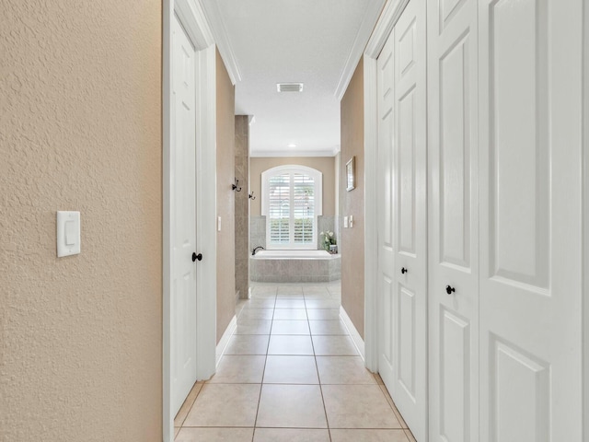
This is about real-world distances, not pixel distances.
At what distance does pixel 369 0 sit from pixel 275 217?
549cm

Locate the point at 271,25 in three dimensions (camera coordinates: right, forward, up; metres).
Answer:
(-0.17, 2.48, 1.43)

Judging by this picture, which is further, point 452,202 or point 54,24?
point 452,202

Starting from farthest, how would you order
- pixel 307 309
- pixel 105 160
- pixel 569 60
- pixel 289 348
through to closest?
1. pixel 307 309
2. pixel 289 348
3. pixel 105 160
4. pixel 569 60

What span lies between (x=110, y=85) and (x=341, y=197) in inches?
127

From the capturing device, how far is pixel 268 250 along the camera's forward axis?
723 centimetres

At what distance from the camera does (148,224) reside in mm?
1272

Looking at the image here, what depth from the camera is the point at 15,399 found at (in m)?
0.67

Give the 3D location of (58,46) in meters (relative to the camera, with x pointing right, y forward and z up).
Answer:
(-0.55, 0.79, 0.41)

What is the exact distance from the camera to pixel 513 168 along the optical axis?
0.97 metres

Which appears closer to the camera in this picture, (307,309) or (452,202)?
(452,202)

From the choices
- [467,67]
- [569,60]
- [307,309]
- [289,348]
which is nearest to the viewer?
[569,60]

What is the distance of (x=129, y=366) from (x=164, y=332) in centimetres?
29

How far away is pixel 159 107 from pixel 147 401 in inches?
44.8

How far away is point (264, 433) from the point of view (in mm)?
1744

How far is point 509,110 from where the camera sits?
991 mm

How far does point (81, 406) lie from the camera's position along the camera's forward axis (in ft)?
2.87

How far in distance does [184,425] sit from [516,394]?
1.60m

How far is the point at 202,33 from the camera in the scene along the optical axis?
2186 mm

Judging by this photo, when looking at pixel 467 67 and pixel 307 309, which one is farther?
pixel 307 309

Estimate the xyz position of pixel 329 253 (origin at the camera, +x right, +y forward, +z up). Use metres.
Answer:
(0.71, 6.81, -0.66)

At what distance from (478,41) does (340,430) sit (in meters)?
1.86

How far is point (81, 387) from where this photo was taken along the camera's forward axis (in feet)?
2.87
